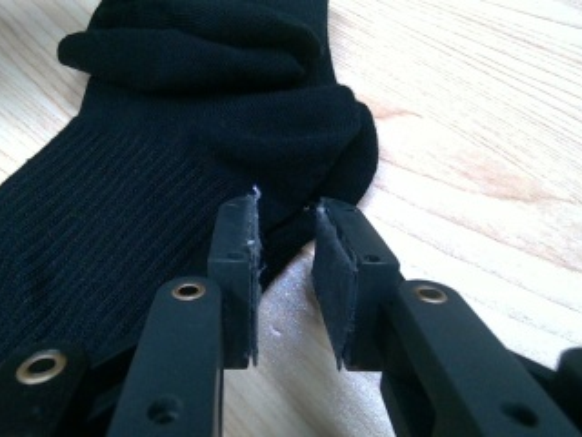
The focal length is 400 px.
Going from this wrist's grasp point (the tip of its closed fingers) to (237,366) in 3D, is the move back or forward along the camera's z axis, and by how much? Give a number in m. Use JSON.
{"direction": "back", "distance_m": 0.035}

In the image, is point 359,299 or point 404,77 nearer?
point 359,299

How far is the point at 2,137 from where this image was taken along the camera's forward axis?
0.430 ft

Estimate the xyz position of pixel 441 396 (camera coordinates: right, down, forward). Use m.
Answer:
(0.020, 0.024, 0.055)

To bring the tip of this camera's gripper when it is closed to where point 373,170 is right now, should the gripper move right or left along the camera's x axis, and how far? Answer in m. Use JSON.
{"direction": "right", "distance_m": 0.026}

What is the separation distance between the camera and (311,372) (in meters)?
0.10

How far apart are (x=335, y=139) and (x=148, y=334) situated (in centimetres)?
7.4

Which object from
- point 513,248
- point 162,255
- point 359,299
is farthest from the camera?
point 513,248

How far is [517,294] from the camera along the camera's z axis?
0.11 m

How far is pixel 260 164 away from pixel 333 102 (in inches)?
1.17

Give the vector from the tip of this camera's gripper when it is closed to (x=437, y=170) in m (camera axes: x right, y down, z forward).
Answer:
(0.049, -0.024, 0.019)

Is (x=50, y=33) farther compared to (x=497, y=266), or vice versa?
(x=50, y=33)

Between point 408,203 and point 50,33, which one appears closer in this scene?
point 408,203

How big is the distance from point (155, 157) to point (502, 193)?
107 mm

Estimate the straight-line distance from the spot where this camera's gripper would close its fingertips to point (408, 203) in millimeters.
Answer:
42

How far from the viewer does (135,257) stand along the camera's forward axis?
3.81 inches

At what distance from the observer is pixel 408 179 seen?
0.13 metres

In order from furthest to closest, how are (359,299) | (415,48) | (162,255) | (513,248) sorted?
1. (415,48)
2. (513,248)
3. (162,255)
4. (359,299)

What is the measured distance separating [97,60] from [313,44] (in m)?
0.07

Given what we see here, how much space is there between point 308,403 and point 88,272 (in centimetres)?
6.3

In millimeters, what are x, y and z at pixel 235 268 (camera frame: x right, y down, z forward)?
(-10, 9, 73)

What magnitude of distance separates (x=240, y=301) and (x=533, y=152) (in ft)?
0.38

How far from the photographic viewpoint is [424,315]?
6.7 centimetres

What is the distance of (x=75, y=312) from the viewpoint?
0.295 ft

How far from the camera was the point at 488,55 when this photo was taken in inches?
6.37

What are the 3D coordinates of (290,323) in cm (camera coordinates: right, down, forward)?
(-0.1, 2.8, 10.4)

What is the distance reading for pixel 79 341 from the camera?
8.8 centimetres
